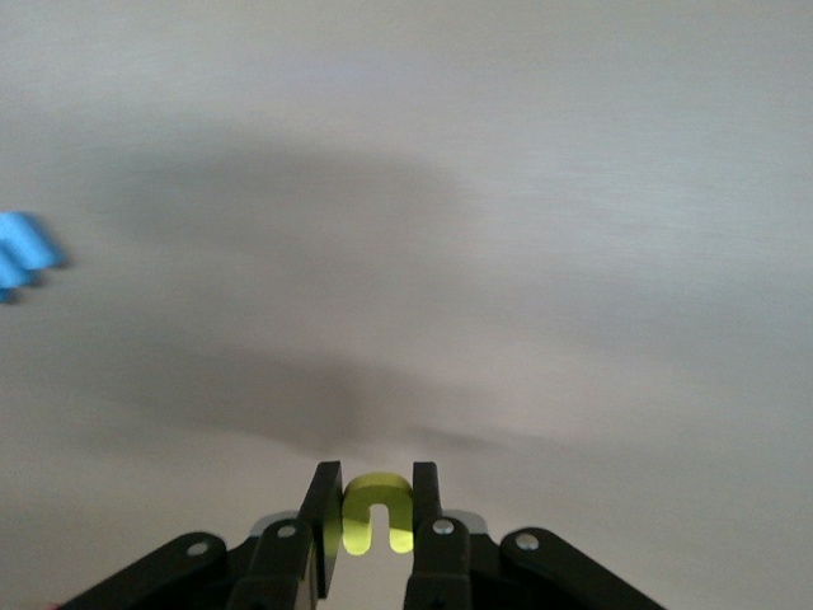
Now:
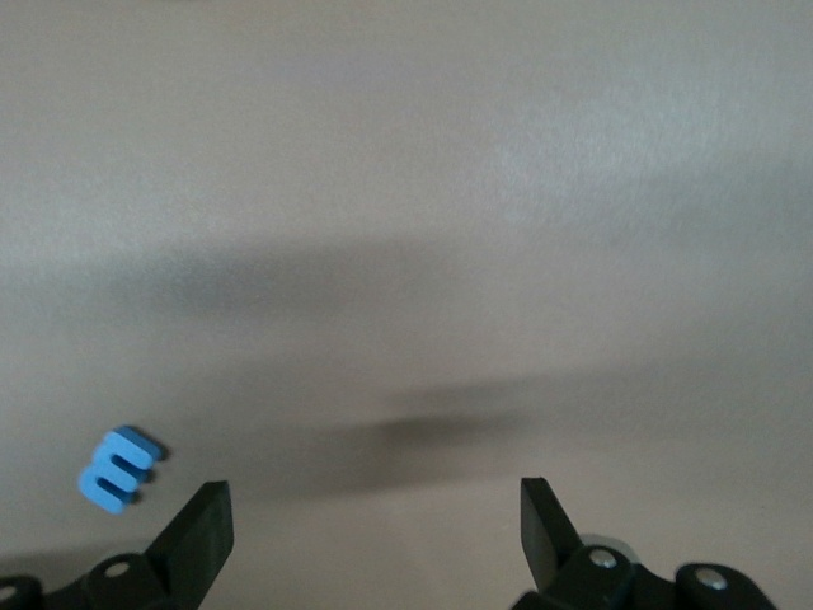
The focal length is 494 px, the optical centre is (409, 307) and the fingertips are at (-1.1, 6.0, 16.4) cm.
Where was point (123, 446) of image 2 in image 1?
[16, 234]
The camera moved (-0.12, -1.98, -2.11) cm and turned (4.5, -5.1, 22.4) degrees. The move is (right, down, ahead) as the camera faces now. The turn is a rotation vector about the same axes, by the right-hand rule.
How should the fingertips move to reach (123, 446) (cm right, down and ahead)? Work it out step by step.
Match in image 1: (16, 234)
Lens distortion: small
With the camera's turn undone = (16, 234) rotated by (-4.5, 5.1, -22.4) degrees = (90, 413)
Disparity in x = 90 - 123 = -33 px
Pixels from centre = 90 - 409 = -319 px
Depth = (focal length * move right - pixels from centre * move ahead) / disparity = (494 * (-0.12) - (-319) * (-2.11)) / (-33) = (-59.28 - 673.09) / (-33) = -732.37 / (-33) = 22.2 cm
Right of the camera ≈ -13.0 cm
Down from the camera ≈ 6.4 cm
Offset = (right, down, depth) - fingertips = (-13.0, 6.4, 22.2) - (-1.1, 6.0, 16.4) = (-11.9, 0.4, 5.8) cm
Would closing now pinch that exact spot? no
